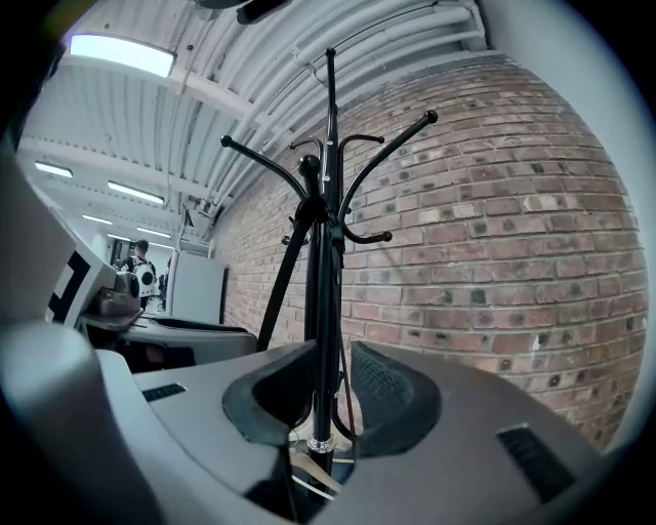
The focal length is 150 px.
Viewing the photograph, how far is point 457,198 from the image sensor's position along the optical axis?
36.0cm

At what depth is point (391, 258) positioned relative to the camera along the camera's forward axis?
47.0cm

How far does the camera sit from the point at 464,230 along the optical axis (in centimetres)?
34.1

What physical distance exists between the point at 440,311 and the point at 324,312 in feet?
1.120

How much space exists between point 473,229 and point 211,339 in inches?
21.57

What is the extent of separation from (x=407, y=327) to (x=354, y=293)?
0.206m

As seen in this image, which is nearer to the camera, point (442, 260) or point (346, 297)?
point (442, 260)

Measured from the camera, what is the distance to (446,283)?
35.6 centimetres

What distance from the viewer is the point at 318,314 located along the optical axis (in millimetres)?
204

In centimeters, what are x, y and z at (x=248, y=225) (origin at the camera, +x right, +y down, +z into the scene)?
(-79.7, -38.4, 137.4)

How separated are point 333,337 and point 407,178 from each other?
55.1 centimetres

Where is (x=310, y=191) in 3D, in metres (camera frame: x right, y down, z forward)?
(-0.020, -0.072, 0.142)

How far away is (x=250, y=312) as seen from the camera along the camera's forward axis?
1037 millimetres

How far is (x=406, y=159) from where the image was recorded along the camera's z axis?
0.480 metres

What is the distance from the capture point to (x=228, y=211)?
7.468 ft

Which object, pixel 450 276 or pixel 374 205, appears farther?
pixel 374 205

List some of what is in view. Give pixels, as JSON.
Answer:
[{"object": "person", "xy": [139, 270]}]

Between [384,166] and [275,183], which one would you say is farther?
[275,183]
